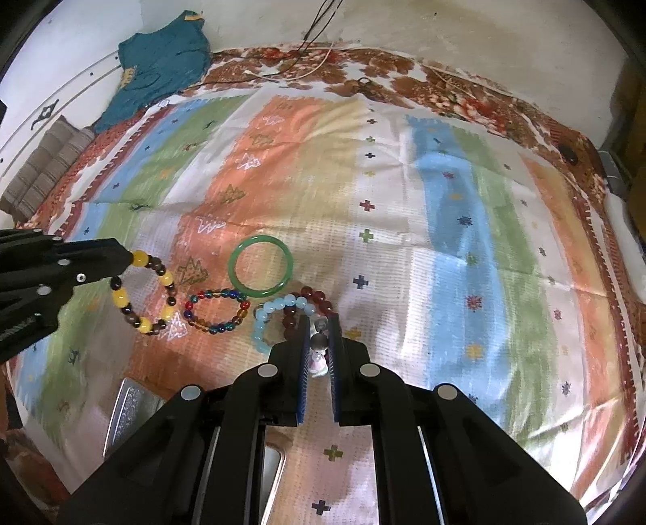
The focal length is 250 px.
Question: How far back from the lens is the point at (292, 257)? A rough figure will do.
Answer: 11 inches

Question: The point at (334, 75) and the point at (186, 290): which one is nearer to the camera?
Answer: the point at (186, 290)

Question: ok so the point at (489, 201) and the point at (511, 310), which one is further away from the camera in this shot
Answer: the point at (489, 201)

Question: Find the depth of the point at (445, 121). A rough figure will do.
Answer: 19 inches

